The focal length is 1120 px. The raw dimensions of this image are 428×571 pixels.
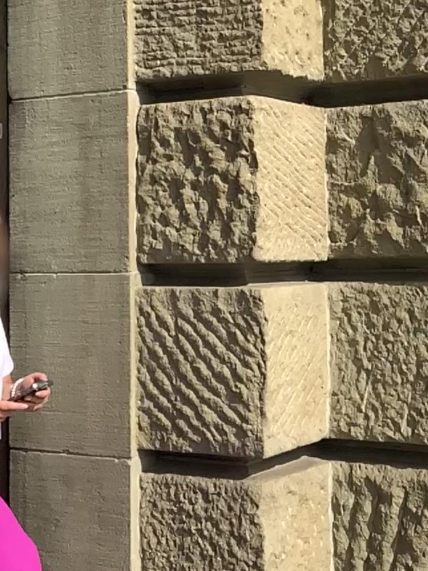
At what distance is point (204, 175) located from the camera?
9.87 ft

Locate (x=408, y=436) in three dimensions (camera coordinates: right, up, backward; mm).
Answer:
(532, -414, -3067)

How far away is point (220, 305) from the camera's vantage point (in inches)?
118

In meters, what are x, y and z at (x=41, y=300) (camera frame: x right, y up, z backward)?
(-0.49, -0.04, -3.30)

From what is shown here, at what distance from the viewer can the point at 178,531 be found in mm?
3079

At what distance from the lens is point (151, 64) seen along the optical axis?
3063 millimetres

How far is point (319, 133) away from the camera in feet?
9.94

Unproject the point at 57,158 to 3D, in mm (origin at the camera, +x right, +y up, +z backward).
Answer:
(-448, 364, -3251)

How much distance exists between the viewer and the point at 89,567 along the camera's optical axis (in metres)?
3.23

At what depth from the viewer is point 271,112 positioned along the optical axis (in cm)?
291

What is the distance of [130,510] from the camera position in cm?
310

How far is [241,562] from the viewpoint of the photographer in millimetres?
2960
